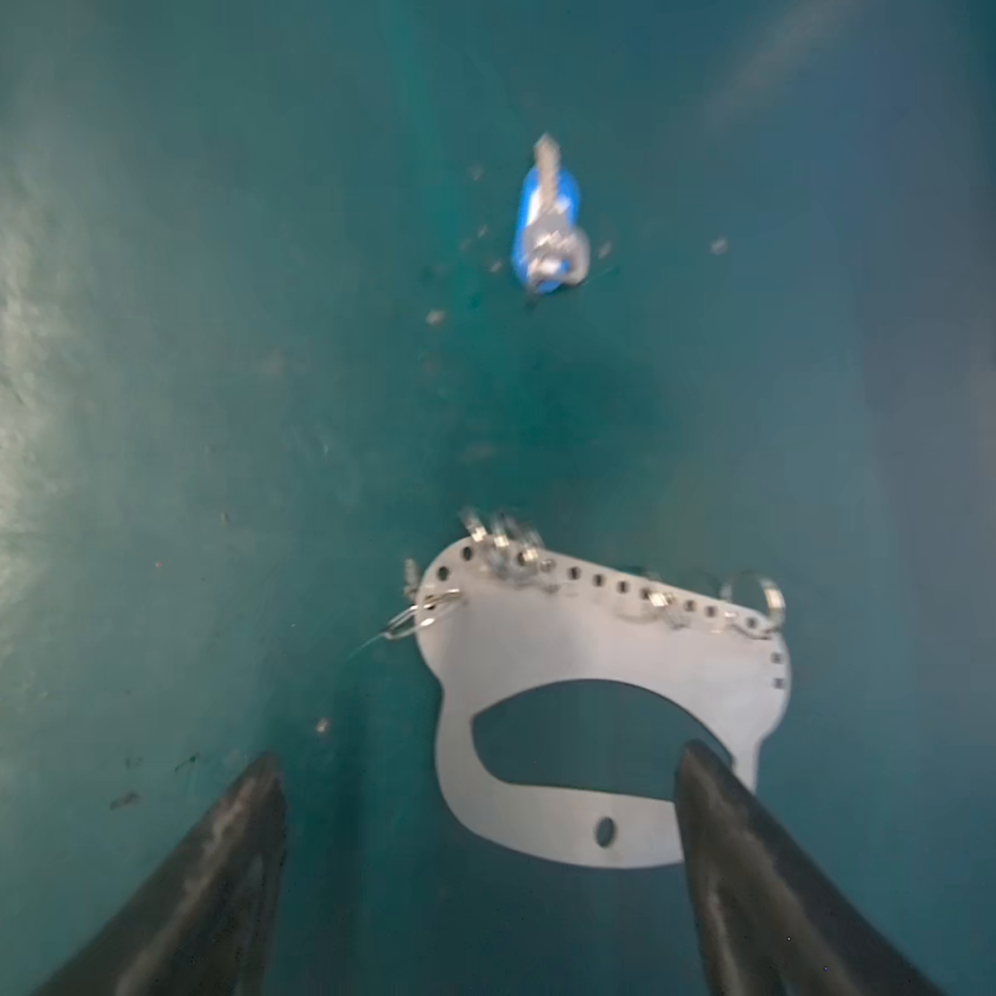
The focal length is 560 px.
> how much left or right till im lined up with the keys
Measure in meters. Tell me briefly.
From here, 0.031 m to the right.
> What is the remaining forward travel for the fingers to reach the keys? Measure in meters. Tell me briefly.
Still 0.155 m.
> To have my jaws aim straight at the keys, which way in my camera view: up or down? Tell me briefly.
Up, in the image.
